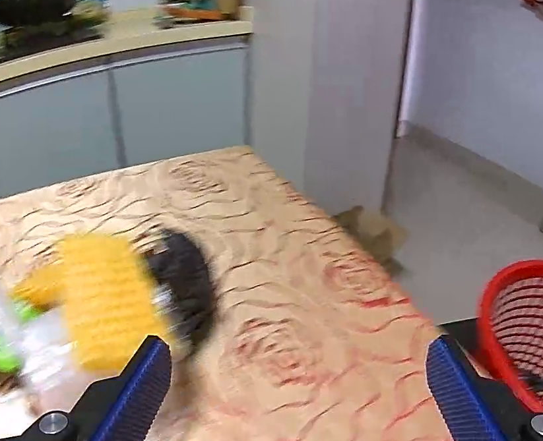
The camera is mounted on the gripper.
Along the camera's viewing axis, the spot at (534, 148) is 68 in out.
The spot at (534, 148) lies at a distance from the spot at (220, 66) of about 64 in.
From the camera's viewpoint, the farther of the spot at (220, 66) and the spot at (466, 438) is the spot at (220, 66).
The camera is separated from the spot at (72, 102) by 35 in.
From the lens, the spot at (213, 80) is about 42 in away.
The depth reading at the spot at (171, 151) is 43 in.
